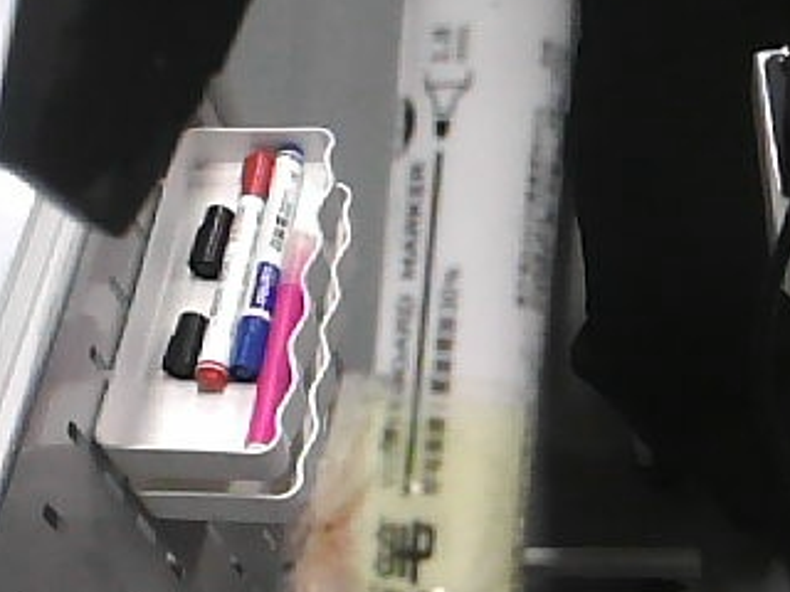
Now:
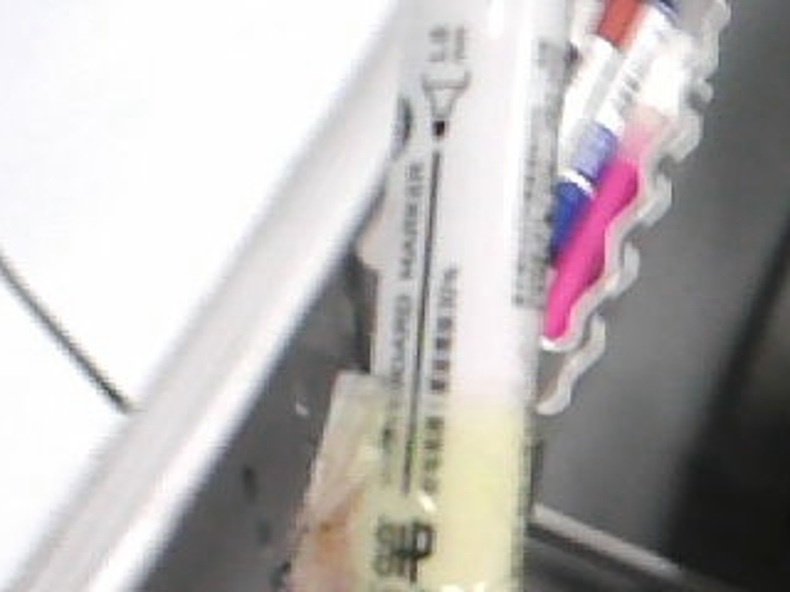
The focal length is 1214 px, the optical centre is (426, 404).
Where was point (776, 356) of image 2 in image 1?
hidden
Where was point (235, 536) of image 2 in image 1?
out of view
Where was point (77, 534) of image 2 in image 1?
out of view
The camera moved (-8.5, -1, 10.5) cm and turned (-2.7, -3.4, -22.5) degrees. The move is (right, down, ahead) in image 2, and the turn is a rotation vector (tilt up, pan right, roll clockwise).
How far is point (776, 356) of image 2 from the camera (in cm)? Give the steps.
Same point in image 1: hidden, so can't triangulate
Depth by eye ≈ 128.6 cm
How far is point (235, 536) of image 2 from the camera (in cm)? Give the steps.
Same point in image 1: out of view, so can't triangulate
Depth by eye ≈ 44.1 cm
